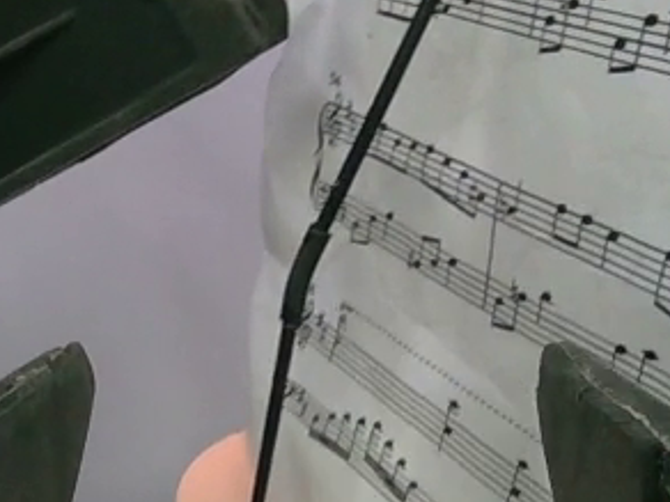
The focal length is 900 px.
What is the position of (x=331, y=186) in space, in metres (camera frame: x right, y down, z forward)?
(-0.001, -0.015, 0.213)

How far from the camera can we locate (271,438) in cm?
22.6

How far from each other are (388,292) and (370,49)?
5.4cm

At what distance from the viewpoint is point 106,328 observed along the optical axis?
698 millimetres

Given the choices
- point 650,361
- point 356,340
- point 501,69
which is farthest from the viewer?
point 356,340

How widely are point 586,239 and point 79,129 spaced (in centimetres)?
10.0

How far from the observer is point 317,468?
0.22m

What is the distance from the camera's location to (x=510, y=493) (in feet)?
0.57

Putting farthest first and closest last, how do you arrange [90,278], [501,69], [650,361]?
[90,278] > [501,69] > [650,361]

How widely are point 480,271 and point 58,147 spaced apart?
0.09 meters

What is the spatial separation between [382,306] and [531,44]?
0.224 ft

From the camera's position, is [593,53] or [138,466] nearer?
[593,53]

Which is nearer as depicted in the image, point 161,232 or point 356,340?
point 356,340

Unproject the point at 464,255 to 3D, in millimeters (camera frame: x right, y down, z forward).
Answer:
(26, 1, 182)

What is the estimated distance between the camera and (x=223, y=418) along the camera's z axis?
780mm

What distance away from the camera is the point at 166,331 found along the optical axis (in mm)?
717

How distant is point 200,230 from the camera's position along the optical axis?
0.68 metres

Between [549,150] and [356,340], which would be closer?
[549,150]

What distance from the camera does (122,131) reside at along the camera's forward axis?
0.18 m

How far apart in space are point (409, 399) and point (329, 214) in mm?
48

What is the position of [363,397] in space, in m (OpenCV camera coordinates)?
(0.007, 0.034, 0.209)

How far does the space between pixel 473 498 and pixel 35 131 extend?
115 millimetres

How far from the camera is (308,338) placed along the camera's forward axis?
0.23 metres
